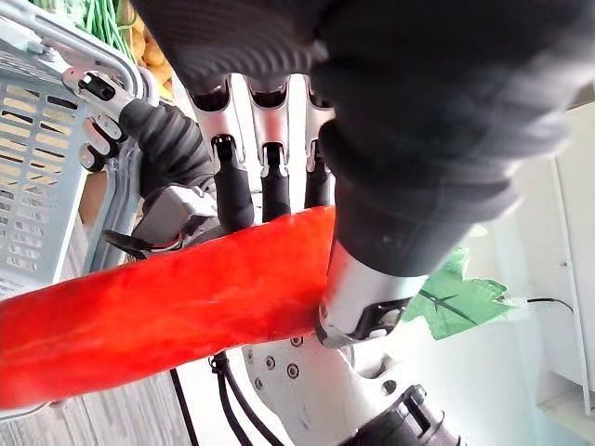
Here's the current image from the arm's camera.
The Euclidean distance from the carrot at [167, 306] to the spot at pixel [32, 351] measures 50 mm.
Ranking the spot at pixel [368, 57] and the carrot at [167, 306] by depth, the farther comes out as the carrot at [167, 306].
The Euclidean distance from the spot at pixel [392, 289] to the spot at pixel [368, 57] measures 56 mm.
